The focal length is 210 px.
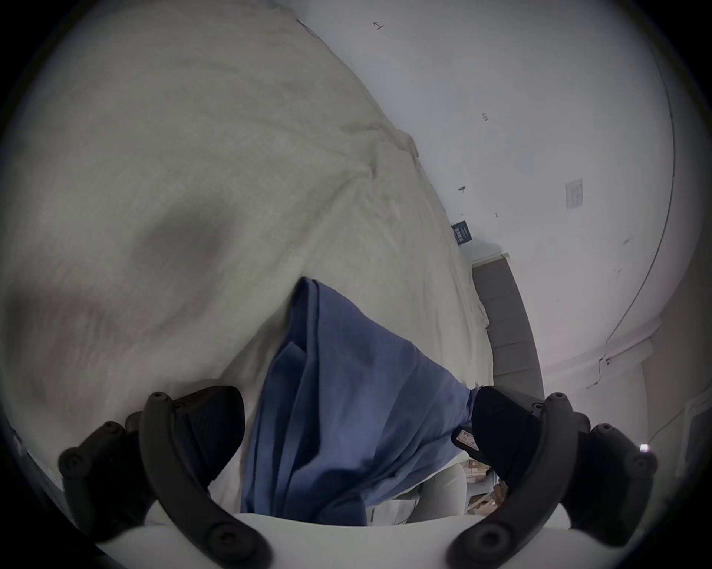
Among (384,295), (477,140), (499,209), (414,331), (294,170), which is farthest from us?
(499,209)

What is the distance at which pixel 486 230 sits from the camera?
3.975 ft

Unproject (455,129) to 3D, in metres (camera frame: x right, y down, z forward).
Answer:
(0.488, -0.770, 0.784)

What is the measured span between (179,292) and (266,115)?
161 mm

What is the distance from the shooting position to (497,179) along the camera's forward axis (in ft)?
3.046

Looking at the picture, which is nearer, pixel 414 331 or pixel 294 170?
pixel 294 170

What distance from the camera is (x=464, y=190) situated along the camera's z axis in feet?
3.416

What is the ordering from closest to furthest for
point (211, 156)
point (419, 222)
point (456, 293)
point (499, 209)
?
point (211, 156) < point (419, 222) < point (456, 293) < point (499, 209)

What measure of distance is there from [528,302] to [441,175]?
1.630 m

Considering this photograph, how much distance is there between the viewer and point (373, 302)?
19.9 centimetres

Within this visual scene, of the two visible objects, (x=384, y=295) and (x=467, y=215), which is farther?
(x=467, y=215)

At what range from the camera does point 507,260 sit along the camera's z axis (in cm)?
120.4

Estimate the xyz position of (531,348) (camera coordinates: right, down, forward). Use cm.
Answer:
(90.4, 32.8, 81.1)

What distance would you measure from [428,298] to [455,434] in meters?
0.229

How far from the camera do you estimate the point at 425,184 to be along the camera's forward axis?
2.561 ft

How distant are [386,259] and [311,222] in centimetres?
12.0

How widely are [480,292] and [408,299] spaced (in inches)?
46.00

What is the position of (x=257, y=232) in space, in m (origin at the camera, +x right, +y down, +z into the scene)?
(-0.057, -0.031, 0.111)

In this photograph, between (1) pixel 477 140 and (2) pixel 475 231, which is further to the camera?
(2) pixel 475 231

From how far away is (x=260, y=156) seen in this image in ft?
0.400

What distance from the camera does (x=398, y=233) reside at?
309 millimetres

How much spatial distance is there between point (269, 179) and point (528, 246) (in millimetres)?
1744

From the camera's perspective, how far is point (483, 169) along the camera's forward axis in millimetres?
909
